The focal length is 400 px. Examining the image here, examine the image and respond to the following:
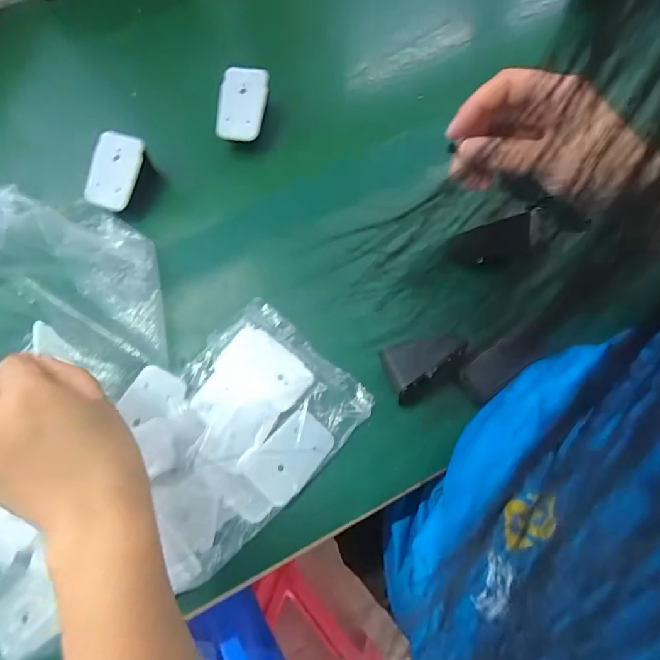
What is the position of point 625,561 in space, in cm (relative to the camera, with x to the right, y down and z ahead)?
(11.0, 8.6, 15.0)

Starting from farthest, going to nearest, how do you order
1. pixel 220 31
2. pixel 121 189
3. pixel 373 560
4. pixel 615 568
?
pixel 220 31
pixel 373 560
pixel 121 189
pixel 615 568

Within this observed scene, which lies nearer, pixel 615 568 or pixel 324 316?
pixel 615 568

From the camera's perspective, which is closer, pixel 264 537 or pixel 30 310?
pixel 264 537

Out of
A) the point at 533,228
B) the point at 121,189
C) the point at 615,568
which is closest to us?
the point at 615,568

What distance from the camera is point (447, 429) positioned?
329mm

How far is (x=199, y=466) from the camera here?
0.315 metres

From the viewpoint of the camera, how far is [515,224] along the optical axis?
1.121 feet

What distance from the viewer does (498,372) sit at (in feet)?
1.080

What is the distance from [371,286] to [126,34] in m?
0.514

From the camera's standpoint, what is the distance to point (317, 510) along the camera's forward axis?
1.036 ft

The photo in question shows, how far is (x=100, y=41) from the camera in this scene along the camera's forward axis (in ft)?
1.813

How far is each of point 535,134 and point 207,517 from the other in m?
0.354

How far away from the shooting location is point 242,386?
0.339m

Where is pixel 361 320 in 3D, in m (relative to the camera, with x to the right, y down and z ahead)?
(0.028, -0.009, 0.360)

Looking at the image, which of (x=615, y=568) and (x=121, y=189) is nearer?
(x=615, y=568)

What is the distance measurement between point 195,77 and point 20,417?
0.606 metres

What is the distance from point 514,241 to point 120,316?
1.144 feet

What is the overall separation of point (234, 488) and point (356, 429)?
0.106 meters

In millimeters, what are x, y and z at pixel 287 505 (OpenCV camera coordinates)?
(-33, 136, 313)

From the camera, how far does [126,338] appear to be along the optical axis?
1.157 feet

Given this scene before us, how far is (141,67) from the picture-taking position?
596 millimetres

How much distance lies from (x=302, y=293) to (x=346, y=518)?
0.192 metres
